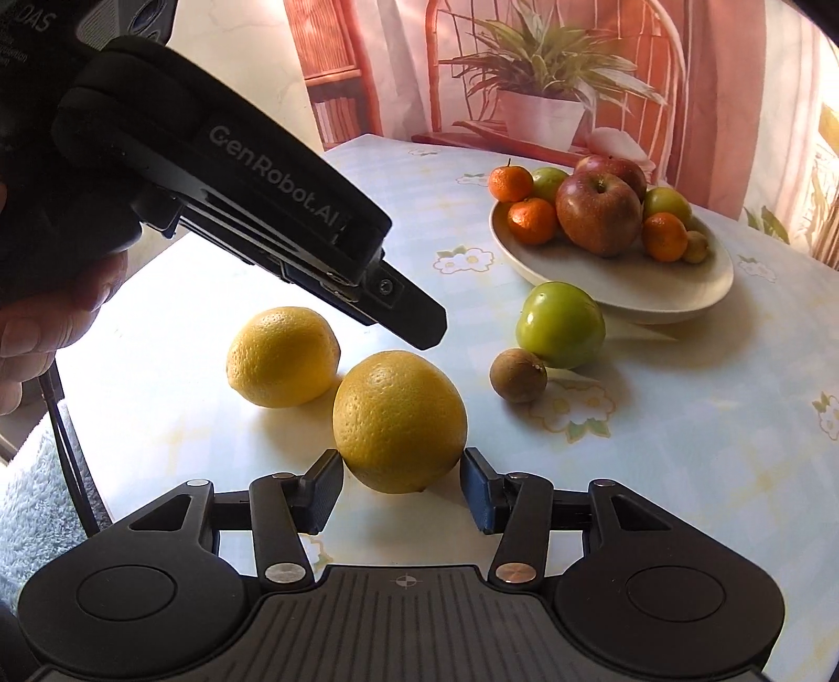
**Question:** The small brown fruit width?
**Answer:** 3.0 centimetres

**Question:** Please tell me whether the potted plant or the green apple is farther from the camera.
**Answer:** the potted plant

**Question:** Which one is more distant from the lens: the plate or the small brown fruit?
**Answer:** the plate

